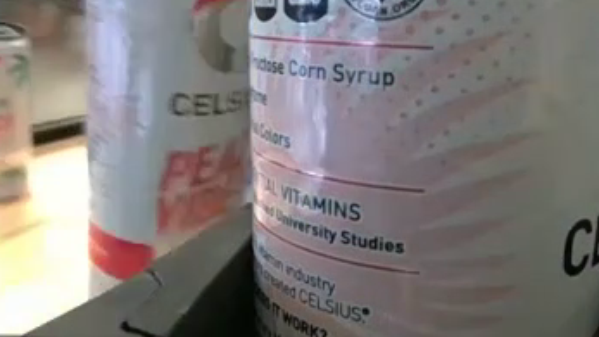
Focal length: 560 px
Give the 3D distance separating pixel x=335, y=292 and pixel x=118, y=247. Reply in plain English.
As the crow flies, pixel x=335, y=292 to pixel x=118, y=247 is 14.4 cm.
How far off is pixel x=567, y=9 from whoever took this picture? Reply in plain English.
The distance between the lens and pixel x=567, y=9 is 5.6 cm.
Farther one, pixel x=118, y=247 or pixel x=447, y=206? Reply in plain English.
Between pixel x=118, y=247 and pixel x=447, y=206, the more distant from the lens is pixel x=118, y=247.
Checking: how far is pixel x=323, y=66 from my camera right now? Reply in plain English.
The camera is separated from pixel x=323, y=66 by 6.4 cm.
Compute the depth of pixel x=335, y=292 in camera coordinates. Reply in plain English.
Pixel x=335, y=292 sits 7.0 cm from the camera.
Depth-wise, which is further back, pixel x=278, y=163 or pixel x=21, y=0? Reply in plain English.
When pixel x=278, y=163 and pixel x=21, y=0 are compared by camera distance, the farther is pixel x=21, y=0.
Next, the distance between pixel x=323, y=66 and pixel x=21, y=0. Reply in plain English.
Pixel x=323, y=66 and pixel x=21, y=0 sit about 432.6 cm from each other.
